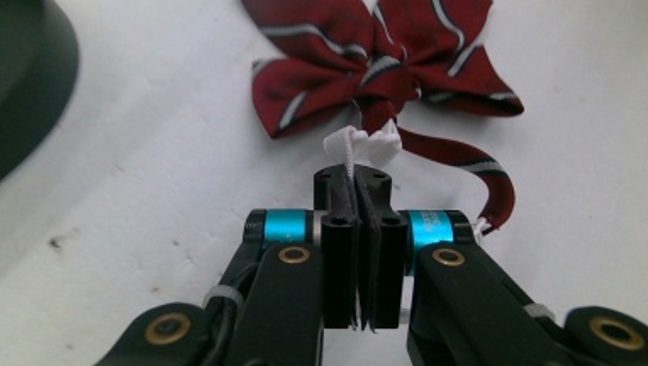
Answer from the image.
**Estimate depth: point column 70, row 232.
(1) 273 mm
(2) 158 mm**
(2)

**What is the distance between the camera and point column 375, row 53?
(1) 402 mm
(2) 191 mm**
(2)

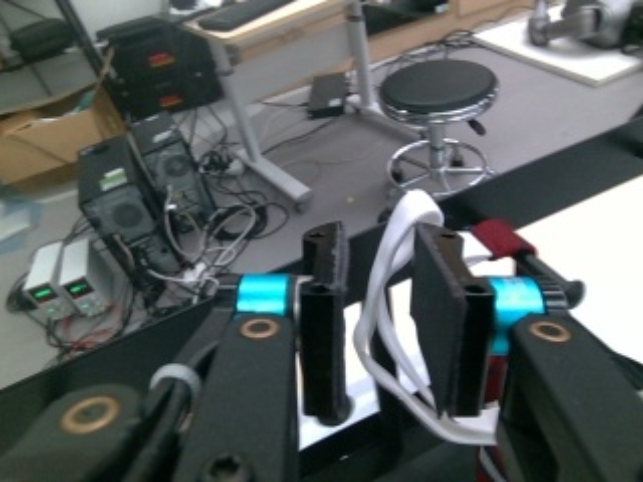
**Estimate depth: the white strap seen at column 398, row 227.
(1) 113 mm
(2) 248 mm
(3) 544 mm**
(1)

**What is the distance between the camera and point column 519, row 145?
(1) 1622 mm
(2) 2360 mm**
(1)

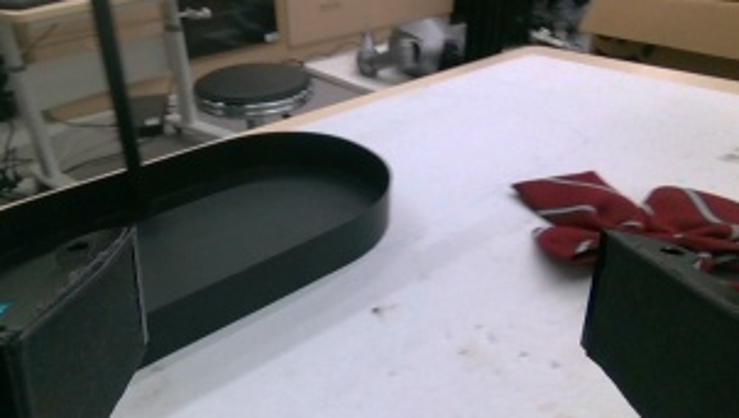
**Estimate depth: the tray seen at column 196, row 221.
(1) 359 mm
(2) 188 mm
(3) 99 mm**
(1)

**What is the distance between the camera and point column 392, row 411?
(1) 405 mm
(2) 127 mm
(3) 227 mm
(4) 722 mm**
(3)

